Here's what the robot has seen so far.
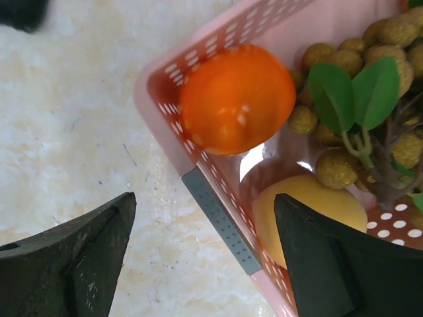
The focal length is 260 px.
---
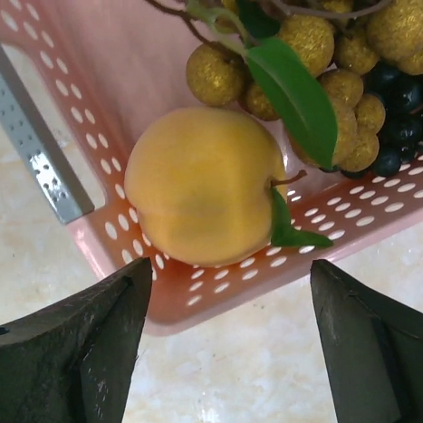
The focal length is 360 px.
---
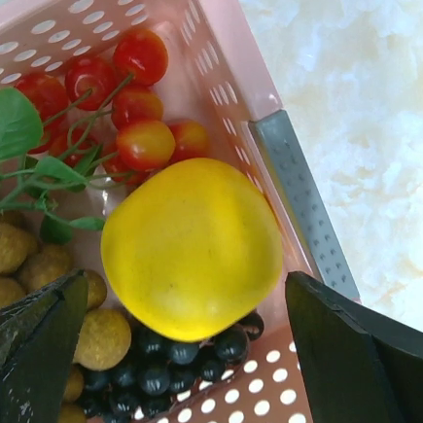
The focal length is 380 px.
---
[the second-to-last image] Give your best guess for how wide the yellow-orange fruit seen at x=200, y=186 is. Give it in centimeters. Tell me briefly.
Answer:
Around 7.0 centimeters, I'd say.
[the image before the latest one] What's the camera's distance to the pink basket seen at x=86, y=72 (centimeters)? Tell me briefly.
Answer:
Approximately 21.3 centimeters.
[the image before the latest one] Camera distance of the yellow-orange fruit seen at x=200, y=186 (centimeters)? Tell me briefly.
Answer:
Approximately 15.1 centimeters.
